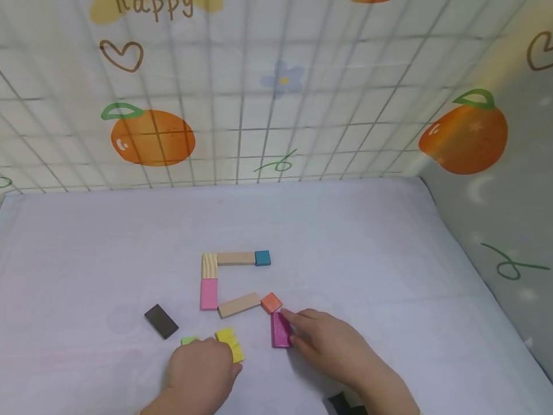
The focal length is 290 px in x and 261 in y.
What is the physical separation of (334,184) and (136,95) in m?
0.490

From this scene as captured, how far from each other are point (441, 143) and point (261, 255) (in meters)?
0.460

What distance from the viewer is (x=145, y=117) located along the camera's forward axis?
1.544ft

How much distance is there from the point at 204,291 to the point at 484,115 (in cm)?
61.9

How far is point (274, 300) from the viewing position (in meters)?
0.520

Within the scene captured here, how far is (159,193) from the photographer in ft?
2.128

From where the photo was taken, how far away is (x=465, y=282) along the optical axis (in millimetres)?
611

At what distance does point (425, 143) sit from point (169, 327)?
66.9 cm

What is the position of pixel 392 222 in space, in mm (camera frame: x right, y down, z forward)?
(249, 35, 673)

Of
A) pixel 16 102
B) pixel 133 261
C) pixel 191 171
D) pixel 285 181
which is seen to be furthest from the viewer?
pixel 285 181

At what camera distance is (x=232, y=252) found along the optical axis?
566mm

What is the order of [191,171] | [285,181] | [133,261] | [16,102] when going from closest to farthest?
1. [16,102]
2. [133,261]
3. [191,171]
4. [285,181]

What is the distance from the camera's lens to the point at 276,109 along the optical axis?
1.660 ft

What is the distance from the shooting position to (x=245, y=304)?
50.9cm

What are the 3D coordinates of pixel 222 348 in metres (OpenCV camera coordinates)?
(-0.076, 0.219, 0.393)

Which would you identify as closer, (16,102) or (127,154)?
(16,102)

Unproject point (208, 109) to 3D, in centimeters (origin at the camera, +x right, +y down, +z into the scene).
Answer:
(-11.8, -18.8, 48.3)

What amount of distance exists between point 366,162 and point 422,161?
0.401 feet

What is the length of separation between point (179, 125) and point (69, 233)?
0.348m

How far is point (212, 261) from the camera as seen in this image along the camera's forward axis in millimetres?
550

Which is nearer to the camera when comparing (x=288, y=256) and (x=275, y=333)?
(x=275, y=333)

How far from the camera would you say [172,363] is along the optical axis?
0.367m

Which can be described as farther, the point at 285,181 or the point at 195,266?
the point at 285,181
